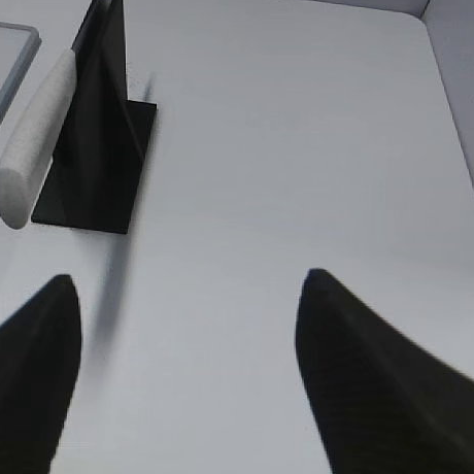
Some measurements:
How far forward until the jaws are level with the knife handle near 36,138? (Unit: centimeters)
Estimated 16.2 centimeters.
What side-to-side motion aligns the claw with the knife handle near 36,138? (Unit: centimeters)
8.0 centimeters to the left to line up with the knife handle near 36,138.
